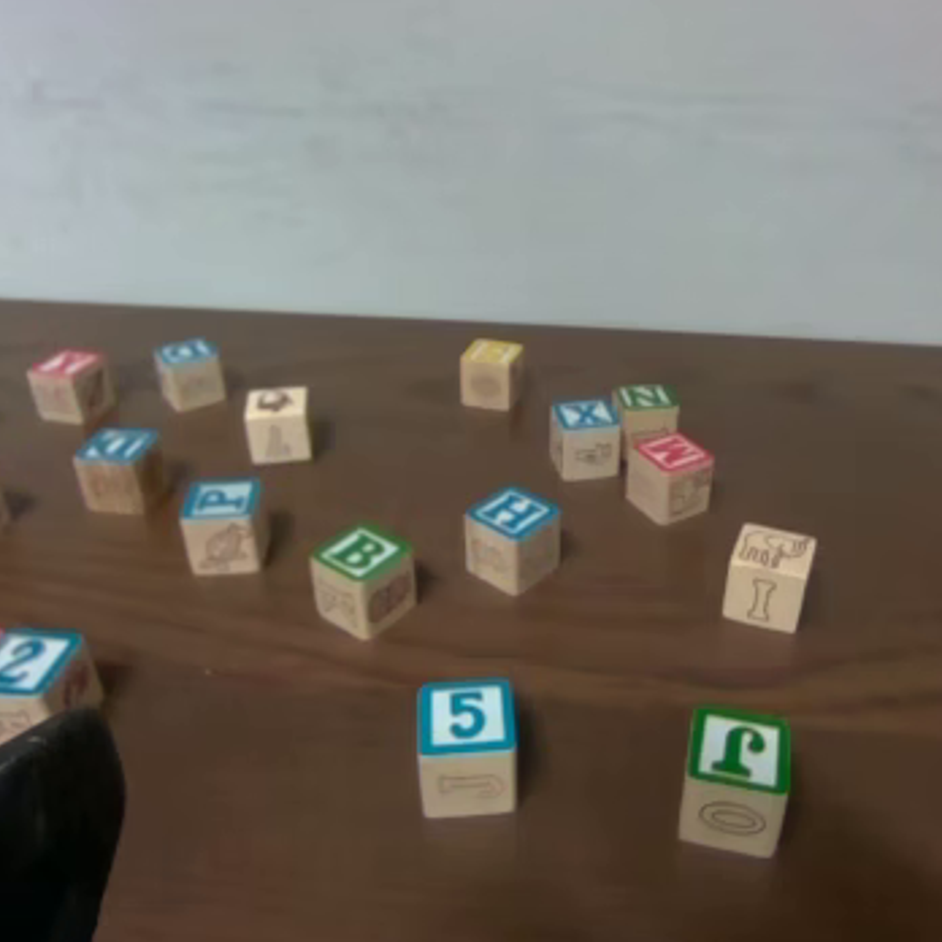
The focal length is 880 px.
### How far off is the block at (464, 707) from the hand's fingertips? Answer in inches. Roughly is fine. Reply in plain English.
The gap between the jaw tips and the block at (464, 707) is about 8 in.

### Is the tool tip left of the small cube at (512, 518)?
No.

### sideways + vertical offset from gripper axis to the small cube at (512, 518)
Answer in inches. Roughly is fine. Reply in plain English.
The alignment correction needed for the small cube at (512, 518) in the gripper's own frame is 1 in to the left and 4 in down.

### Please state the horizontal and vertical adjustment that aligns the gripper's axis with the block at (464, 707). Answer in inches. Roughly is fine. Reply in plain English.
The in-plane displacement from the gripper axis to the block at (464, 707) amounts to 1 in to the left and 5 in down.

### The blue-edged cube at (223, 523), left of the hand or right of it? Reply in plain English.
With respect to the fingers, the blue-edged cube at (223, 523) is located on the left.

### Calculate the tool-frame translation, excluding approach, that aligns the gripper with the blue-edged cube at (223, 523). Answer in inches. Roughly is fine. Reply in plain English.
The alignment correction needed for the blue-edged cube at (223, 523) in the gripper's own frame is 5 in to the left and 4 in down.

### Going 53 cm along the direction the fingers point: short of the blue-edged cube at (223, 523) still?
No.

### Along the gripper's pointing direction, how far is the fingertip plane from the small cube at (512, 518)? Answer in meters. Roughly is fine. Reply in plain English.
Projected onto the approach axis, the distance from the fingertips to the small cube at (512, 518) comes to 0.25 m.

